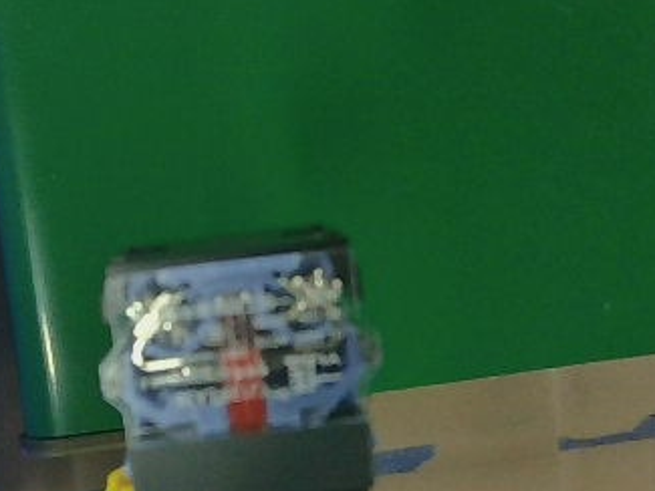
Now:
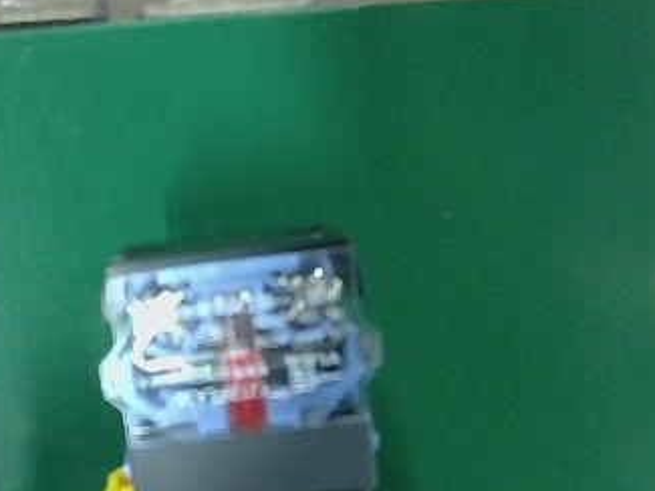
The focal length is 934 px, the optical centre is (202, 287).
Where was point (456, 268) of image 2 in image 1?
[422, 88]
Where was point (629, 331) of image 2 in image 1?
[528, 125]
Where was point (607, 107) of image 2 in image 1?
out of view
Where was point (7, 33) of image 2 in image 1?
out of view
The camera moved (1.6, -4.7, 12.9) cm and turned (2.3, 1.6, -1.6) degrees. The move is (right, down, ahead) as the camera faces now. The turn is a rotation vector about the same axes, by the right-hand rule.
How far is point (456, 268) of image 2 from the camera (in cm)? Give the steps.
Match in image 1: (422, 88)
Lens distortion: small
Corrected for the turn = (422, 88) rotated by (-2.3, -1.6, 1.6) degrees = (398, 134)
Shift in y = 134 - 268 = -134 px
Pixels from centre = 134 - 287 = -153 px
Depth = (focal length × move down - pixels from centre × move ahead) / shift = (934 × (-4.7) - (-153) × 12.9) / (-134) = (-4389.8 - (-1973.7)) / (-134) = -2416.1 / (-134) = 18.0 cm
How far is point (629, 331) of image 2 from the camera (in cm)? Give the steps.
Match in image 1: (528, 125)
Lens distortion: small
Corrected for the turn = (528, 125) rotated by (-2.3, -1.6, 1.6) degrees = (501, 173)
Shift in y = 173 - 331 = -158 px
Pixels from centre = 173 - 287 = -114 px
Depth = (focal length × move down - pixels from centre × move ahead) / shift = (934 × (-4.7) - (-114) × 12.9) / (-158) = (-4389.8 - (-1470.6)) / (-158) = -2919.2 / (-158) = 18.5 cm
